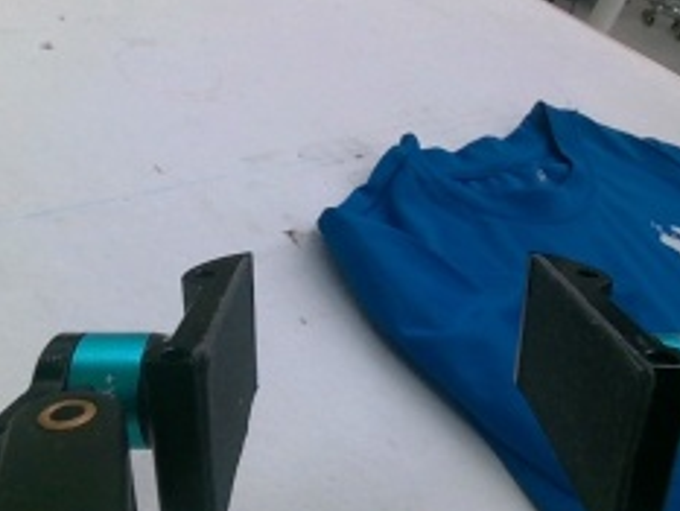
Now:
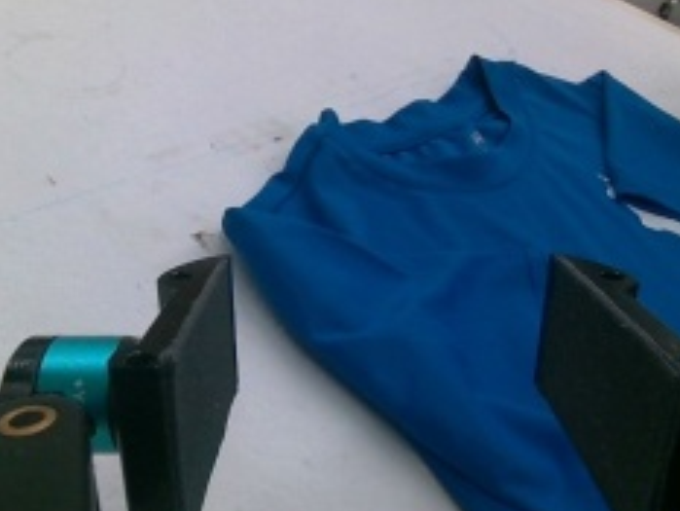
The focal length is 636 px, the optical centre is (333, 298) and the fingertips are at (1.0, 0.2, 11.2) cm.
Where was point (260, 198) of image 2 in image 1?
[346, 206]
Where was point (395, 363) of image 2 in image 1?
[477, 362]
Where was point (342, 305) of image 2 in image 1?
[429, 306]
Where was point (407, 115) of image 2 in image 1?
[476, 148]
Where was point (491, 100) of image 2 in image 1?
[554, 144]
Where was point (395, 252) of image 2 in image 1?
[469, 267]
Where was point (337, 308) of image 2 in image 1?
[424, 307]
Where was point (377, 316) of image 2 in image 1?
[459, 320]
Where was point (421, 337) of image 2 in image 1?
[499, 342]
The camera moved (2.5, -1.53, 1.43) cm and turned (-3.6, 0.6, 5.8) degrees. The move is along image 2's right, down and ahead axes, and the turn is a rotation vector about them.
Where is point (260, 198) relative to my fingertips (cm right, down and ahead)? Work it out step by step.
Match in image 1: (346, 206)
Lens distortion: small
Corrected for the turn = (346, 206) rotated by (3.6, -0.6, -5.8) degrees = (328, 164)
Disparity in x = 328 - 260 = 68 px
Pixels from centre = 328 - 333 = -5 px
Depth = (focal length * move right - pixels from centre * move ahead) / disparity = (636 * 2.5 - (-5) * 1.43) / 68 = (1590 - (-7.15)) / 68 = 1597.15 / 68 = 23.5 cm
Right of the camera = (x - centre x) * depth / focal length = (260 - 333) * 23.5 / 636 = -2.7 cm
Down from the camera = (y - centre y) * depth / focal length = (198 - 298) * 23.5 / 636 = -3.7 cm
Offset = (right, down, depth) - fingertips = (-2.7, -3.7, 23.5) - (1.0, 0.2, 11.2) = (-3.7, -3.9, 12.3) cm
Would the fingertips close on that exact spot? no
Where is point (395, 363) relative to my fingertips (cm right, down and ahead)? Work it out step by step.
Match in image 1: (477, 362)
Lens distortion: small
Corrected for the turn = (477, 362) rotated by (3.6, -0.6, -5.8) degrees = (473, 307)
Disparity in x = 473 - 395 = 78 px
Pixels from centre = 473 - 333 = 140 px
Depth = (focal length * move right - pixels from centre * move ahead) / disparity = (636 * 2.5 - 140 * 1.43) / 78 = (1590 - 200.2) / 78 = 1389.8 / 78 = 17.8 cm
Right of the camera = (x - centre x) * depth / focal length = (395 - 333) * 17.8 / 636 = 1.7 cm
Down from the camera = (y - centre y) * depth / focal length = (363 - 298) * 17.8 / 636 = 1.8 cm
Offset = (right, down, depth) - fingertips = (1.7, 1.8, 17.8) - (1.0, 0.2, 11.2) = (0.7, 1.6, 6.6) cm
Would the fingertips close on that exact spot? no
